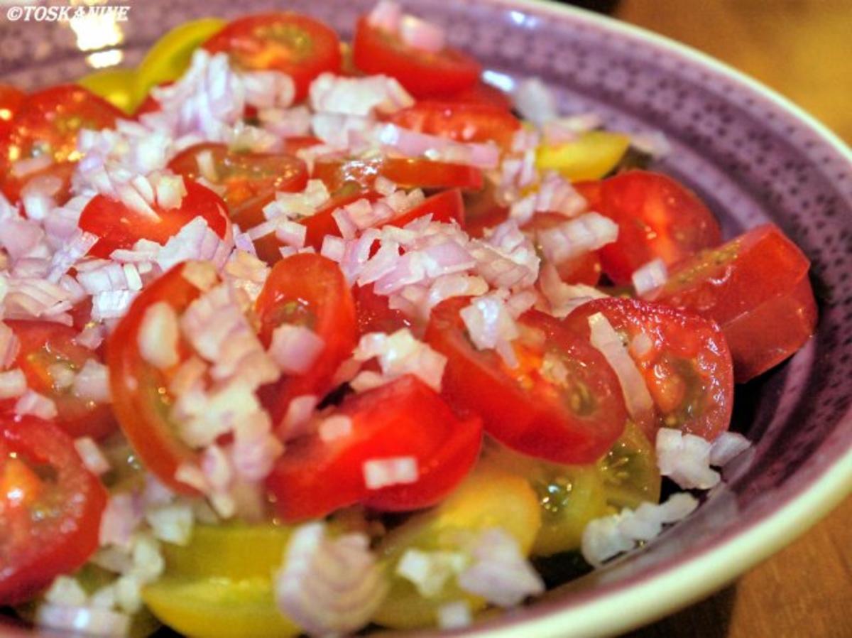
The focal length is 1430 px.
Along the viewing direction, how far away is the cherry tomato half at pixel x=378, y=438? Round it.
Maybe 7 inches.

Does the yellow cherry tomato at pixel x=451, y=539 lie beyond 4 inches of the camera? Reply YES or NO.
YES

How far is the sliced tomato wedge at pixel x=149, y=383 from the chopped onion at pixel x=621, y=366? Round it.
Just about 3 inches.

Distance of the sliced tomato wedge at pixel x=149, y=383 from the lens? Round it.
Looks like 7 inches.

